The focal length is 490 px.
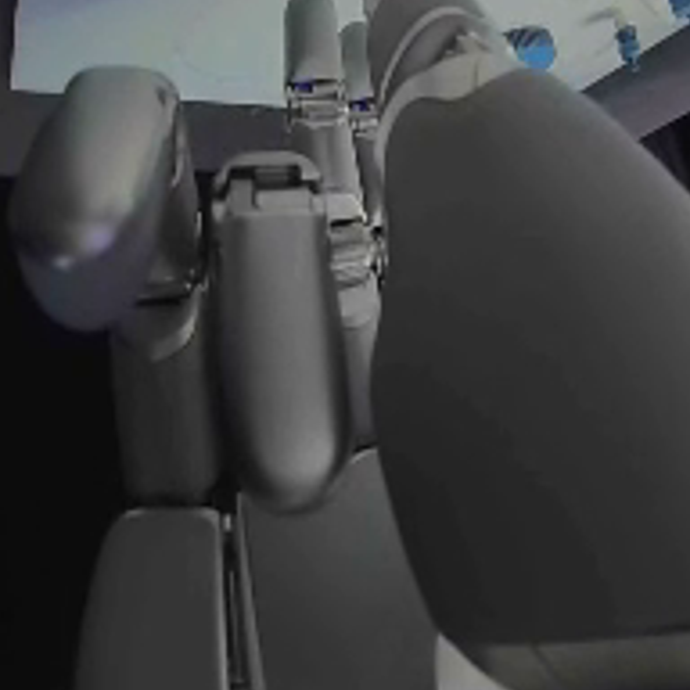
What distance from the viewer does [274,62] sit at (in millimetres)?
194

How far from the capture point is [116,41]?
0.500ft

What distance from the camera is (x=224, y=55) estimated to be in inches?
7.09

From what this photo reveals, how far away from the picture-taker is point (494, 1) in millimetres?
186
